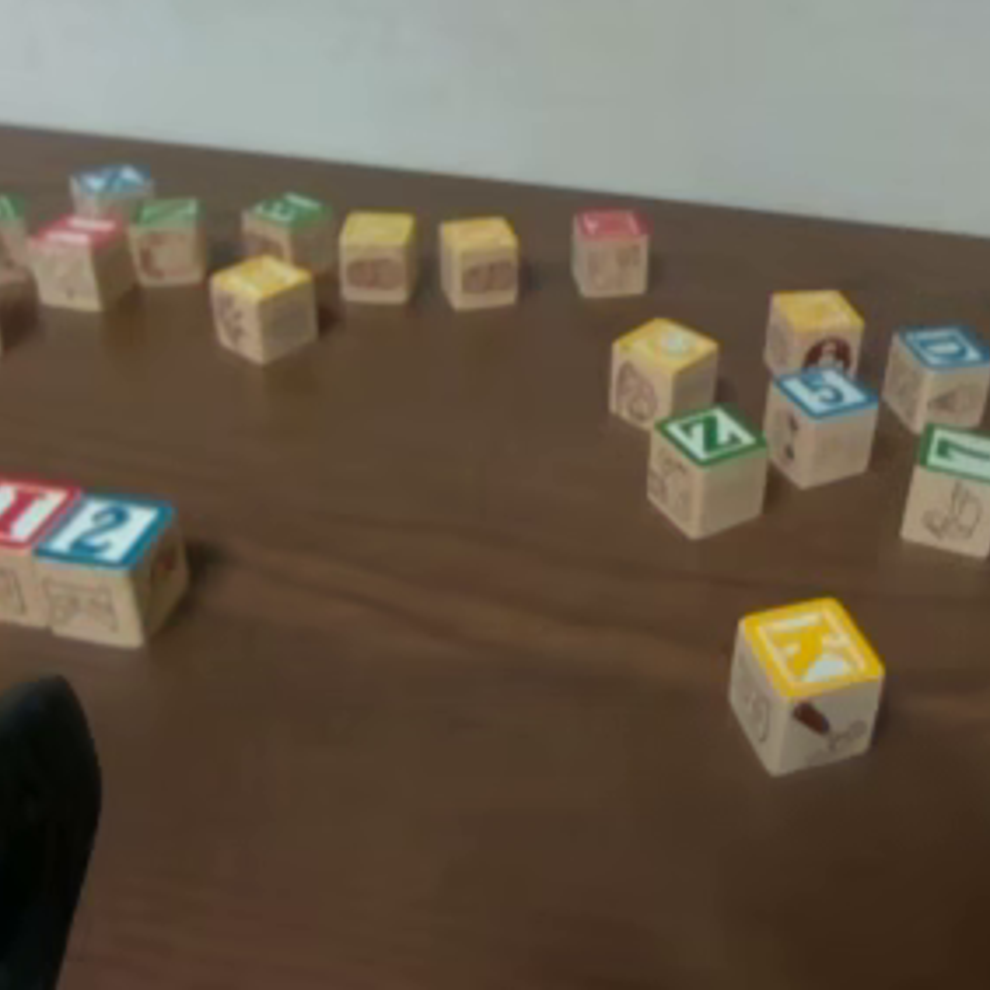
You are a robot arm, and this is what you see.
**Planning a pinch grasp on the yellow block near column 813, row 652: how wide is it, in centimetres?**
2.8 centimetres.

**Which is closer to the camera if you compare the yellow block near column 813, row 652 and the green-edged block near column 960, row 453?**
The yellow block.

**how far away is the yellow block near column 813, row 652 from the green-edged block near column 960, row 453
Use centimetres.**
11.3 centimetres.

